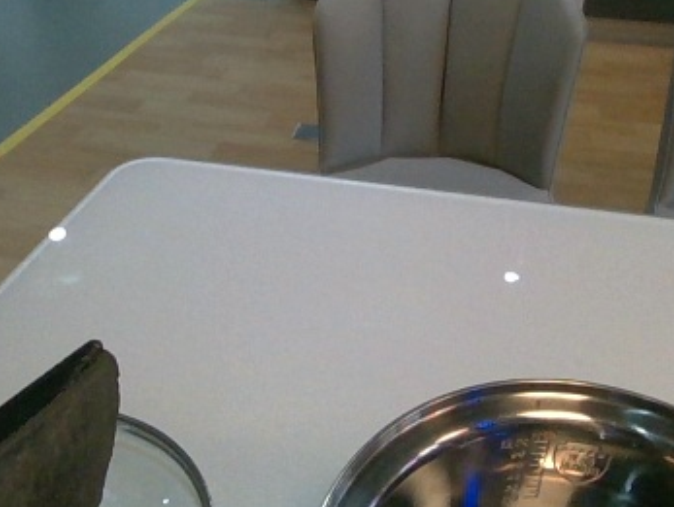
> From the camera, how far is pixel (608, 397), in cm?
37.7 centimetres.
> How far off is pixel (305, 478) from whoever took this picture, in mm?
520 millimetres.
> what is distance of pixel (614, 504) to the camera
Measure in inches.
14.9 inches.
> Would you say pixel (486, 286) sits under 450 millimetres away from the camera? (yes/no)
No.
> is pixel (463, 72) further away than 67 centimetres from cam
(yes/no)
Yes.
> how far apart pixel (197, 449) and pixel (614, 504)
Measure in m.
0.284 metres.
